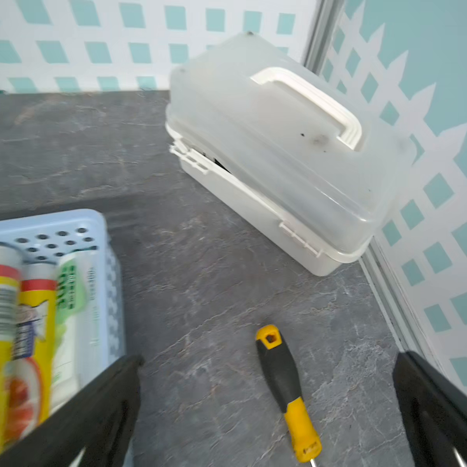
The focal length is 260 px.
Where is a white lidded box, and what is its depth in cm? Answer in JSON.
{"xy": [281, 153], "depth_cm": 24.6}
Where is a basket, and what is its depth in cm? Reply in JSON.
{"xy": [18, 226], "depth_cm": 21.9}
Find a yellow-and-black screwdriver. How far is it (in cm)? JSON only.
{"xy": [281, 367], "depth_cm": 24.7}
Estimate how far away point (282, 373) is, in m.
0.246
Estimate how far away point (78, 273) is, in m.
0.239
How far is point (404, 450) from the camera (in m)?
0.261
